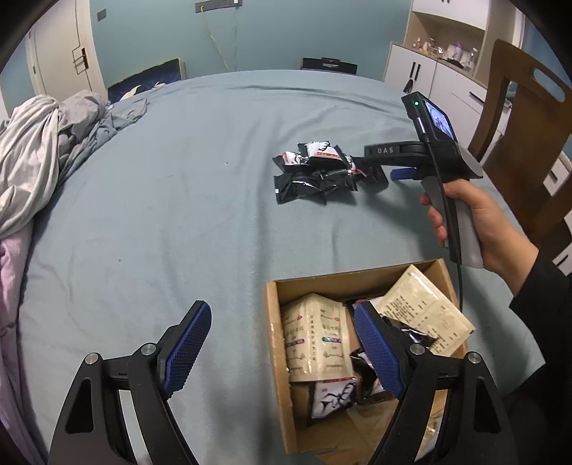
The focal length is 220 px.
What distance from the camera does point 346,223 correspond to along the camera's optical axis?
28.6 centimetres

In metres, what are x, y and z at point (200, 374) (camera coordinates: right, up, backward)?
(-0.083, -0.130, -0.179)

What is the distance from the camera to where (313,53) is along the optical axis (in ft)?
4.08

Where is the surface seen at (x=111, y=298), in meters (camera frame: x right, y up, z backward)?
(-0.217, -0.070, -0.210)

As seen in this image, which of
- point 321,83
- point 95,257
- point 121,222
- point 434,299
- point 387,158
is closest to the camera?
point 434,299

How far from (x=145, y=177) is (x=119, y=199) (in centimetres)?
6.0

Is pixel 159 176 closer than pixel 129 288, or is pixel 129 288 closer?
pixel 129 288

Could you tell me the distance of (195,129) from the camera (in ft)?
1.36

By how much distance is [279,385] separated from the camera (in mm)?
122

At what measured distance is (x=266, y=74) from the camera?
654mm

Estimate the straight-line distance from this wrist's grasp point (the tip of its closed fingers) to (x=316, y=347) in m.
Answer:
0.07

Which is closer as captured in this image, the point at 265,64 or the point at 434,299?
the point at 434,299

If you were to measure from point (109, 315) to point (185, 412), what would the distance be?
0.482 ft

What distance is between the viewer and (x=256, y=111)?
1.508 ft

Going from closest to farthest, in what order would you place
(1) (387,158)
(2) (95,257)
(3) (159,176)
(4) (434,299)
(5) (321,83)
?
(4) (434,299) → (1) (387,158) → (2) (95,257) → (3) (159,176) → (5) (321,83)

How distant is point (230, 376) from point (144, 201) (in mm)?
283

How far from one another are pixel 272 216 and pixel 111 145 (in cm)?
50.3

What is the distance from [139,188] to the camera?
312 mm

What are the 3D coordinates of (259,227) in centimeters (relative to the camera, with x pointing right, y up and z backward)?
(-3.0, 1.9, -27.5)

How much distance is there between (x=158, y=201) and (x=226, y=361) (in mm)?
249

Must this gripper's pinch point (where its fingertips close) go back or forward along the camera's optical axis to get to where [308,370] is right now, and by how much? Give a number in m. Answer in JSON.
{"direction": "forward", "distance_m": 0.030}

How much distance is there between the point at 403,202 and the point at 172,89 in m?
0.86

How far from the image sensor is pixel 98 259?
9.33 inches

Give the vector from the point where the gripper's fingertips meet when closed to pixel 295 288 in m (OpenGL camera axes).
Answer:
(0.010, -0.003, -0.048)

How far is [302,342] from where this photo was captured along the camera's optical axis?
17.3cm

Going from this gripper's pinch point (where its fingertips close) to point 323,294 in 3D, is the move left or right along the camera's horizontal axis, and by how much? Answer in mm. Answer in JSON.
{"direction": "right", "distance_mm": 37}

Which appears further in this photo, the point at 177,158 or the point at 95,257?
the point at 177,158
